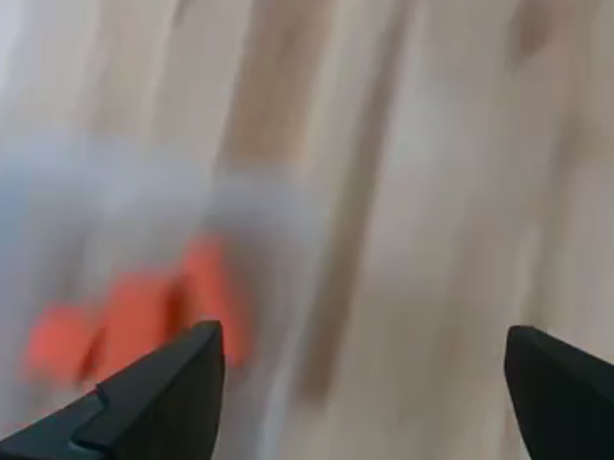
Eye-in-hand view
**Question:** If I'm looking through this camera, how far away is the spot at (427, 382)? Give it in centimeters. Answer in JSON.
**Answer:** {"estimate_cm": 28.2}

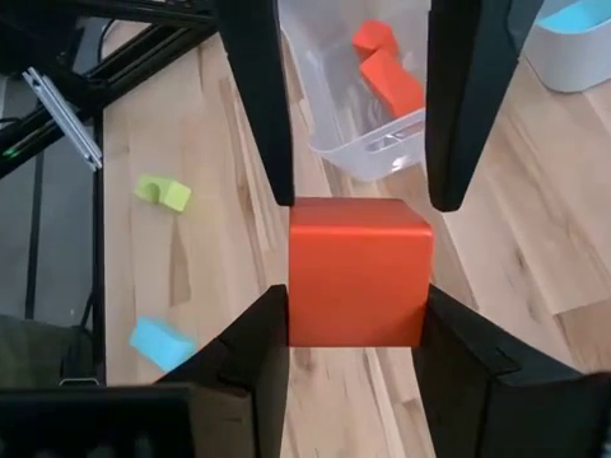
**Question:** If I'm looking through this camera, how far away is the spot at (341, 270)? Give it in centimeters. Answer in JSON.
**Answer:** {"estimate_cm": 8.7}

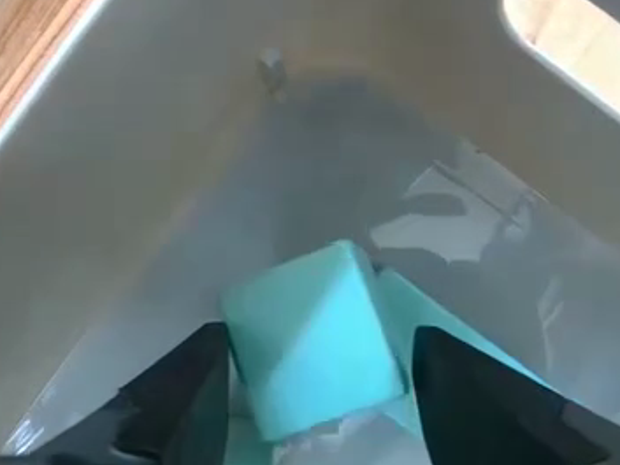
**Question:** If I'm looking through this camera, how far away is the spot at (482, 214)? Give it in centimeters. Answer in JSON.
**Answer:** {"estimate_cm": 14.7}

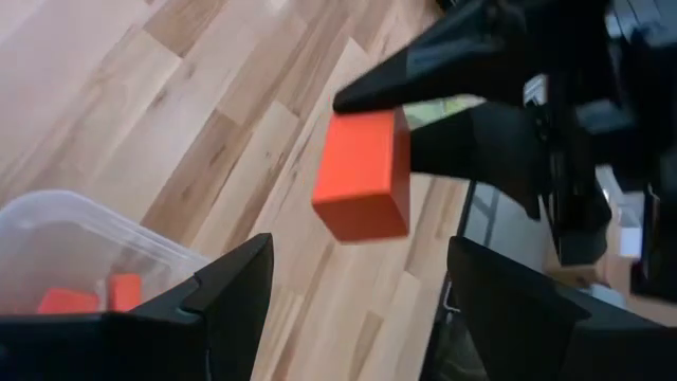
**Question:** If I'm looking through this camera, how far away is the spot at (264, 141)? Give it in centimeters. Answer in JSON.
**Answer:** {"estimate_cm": 35.2}

